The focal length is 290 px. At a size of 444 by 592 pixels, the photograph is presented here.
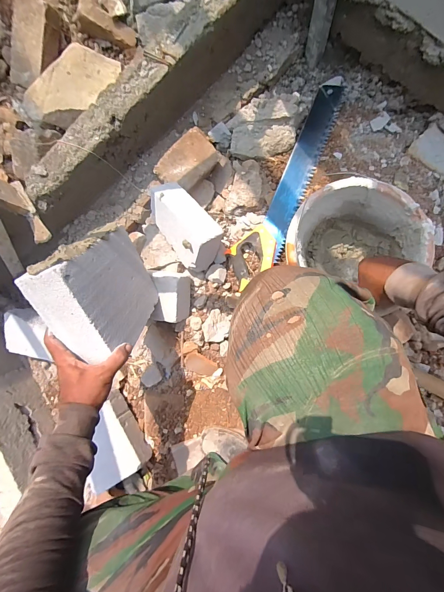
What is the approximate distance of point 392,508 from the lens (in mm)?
201

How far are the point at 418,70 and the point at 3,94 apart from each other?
1176 mm

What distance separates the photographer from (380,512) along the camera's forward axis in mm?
201

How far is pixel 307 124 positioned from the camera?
0.736 m

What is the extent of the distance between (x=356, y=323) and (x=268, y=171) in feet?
1.990

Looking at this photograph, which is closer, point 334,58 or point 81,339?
point 81,339

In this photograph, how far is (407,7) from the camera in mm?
553

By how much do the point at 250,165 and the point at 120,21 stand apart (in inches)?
22.37

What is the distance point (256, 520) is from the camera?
0.245m

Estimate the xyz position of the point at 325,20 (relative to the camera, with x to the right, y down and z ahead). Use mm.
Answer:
(239, -635, 664)

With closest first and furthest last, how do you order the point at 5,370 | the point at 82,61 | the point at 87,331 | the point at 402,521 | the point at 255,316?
the point at 402,521
the point at 255,316
the point at 87,331
the point at 82,61
the point at 5,370

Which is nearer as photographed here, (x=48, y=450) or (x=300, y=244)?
(x=48, y=450)

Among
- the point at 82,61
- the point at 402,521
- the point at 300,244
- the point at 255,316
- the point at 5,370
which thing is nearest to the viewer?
the point at 402,521

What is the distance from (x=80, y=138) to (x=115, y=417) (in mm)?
660

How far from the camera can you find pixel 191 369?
0.762 m

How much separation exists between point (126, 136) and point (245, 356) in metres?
0.670

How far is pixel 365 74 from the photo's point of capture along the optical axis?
29.02 inches

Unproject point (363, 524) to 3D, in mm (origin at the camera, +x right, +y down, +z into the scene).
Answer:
(96, 156, 196)

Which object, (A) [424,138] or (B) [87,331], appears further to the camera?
(A) [424,138]

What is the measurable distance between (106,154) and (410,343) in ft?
2.778

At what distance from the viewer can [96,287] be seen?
489 mm

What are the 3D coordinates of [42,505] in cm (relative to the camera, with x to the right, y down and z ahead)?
(-21.7, 25.2, 34.8)

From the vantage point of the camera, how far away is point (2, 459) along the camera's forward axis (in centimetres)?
65.1
